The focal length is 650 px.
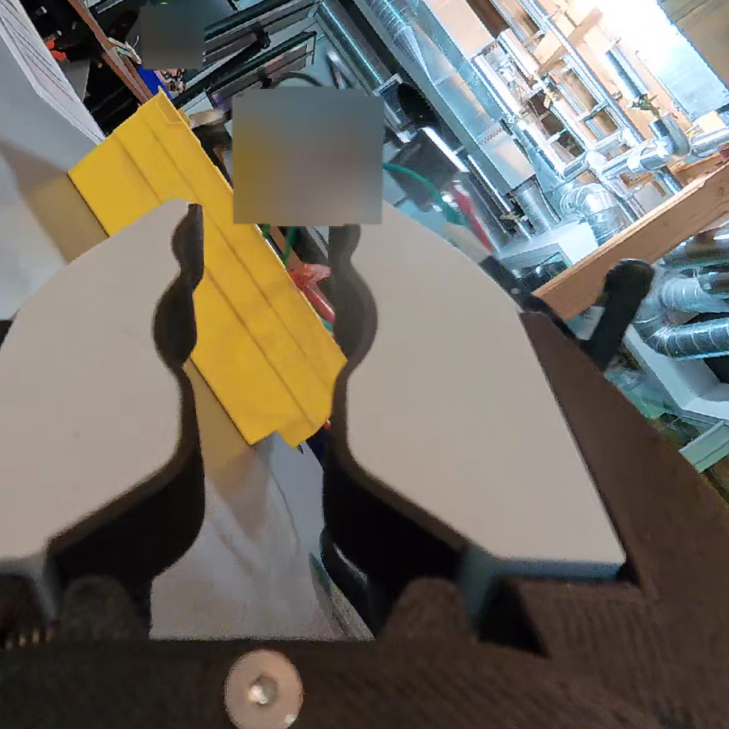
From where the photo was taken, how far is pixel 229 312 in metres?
0.50

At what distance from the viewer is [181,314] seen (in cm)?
9.6

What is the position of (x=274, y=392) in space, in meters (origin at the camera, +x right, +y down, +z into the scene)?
(-0.077, 0.013, 0.515)

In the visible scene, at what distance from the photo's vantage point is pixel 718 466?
15.352 ft

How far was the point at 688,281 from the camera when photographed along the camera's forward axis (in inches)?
155.81

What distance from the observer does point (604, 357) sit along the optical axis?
0.58m

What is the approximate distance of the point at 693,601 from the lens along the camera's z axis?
6.9 cm

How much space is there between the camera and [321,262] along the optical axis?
69.1 centimetres

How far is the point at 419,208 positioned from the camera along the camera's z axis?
2866mm

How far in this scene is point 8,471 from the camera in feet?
0.23
